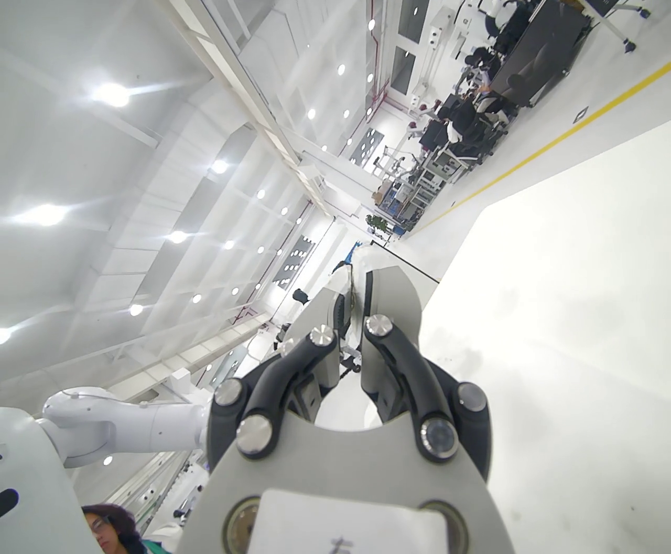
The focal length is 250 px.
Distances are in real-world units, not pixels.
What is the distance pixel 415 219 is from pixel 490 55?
144.25 inches

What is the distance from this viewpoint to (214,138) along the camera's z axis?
3503mm

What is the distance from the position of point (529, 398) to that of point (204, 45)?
3.620 meters

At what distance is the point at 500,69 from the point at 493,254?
4267mm

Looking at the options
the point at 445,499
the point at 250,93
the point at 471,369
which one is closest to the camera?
the point at 445,499

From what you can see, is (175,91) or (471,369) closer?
(471,369)

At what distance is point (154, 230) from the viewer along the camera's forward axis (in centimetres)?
349.1

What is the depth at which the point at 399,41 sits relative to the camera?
548.9 cm

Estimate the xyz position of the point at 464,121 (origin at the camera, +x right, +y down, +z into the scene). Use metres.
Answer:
(2.103, -2.369, 4.008)

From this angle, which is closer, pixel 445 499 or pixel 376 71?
pixel 445 499

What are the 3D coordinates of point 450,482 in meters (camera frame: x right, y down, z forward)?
(0.025, 0.048, 0.051)

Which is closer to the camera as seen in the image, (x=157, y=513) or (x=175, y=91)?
(x=175, y=91)

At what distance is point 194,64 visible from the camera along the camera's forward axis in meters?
2.717

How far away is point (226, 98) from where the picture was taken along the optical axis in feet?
10.891

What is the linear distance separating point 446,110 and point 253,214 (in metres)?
4.196

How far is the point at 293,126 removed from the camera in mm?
4722

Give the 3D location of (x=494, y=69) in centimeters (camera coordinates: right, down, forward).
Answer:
(234.2, -292.4, 351.2)

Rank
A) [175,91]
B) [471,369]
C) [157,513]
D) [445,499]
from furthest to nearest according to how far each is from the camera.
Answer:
[157,513], [175,91], [471,369], [445,499]

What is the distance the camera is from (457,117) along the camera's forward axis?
4.012 m

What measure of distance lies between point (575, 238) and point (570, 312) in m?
0.103

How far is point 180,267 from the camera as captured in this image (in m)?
4.282

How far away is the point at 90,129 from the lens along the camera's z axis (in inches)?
88.13

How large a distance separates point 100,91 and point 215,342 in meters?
5.293
